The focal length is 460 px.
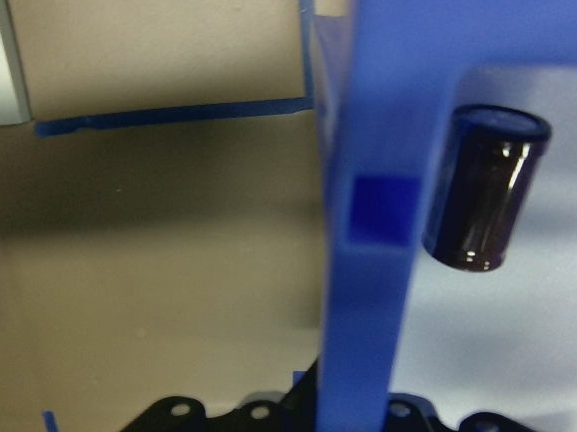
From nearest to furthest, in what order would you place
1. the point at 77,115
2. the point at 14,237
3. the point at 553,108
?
the point at 553,108 → the point at 77,115 → the point at 14,237

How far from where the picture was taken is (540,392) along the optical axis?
36.3 centimetres

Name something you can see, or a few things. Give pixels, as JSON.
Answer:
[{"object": "wall", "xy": [368, 235]}]

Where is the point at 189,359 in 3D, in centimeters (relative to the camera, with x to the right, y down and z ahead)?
(-7.9, 11.5, 36.8)

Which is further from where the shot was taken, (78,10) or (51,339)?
(51,339)

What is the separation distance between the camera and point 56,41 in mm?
304

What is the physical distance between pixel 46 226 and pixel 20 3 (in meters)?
0.15

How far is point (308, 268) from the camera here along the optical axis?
1.120 feet

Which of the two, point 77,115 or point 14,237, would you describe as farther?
point 14,237

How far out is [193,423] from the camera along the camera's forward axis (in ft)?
0.35

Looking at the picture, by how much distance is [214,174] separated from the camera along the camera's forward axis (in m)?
0.32

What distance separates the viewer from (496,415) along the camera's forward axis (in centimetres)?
10.5

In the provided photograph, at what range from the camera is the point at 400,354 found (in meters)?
0.36

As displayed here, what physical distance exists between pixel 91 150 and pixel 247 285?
0.15 metres

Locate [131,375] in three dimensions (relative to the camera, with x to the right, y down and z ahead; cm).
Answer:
(-12.7, 12.9, 37.4)

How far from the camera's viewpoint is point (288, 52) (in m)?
0.30

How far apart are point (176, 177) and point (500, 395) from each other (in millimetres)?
306

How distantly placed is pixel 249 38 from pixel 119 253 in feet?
0.59
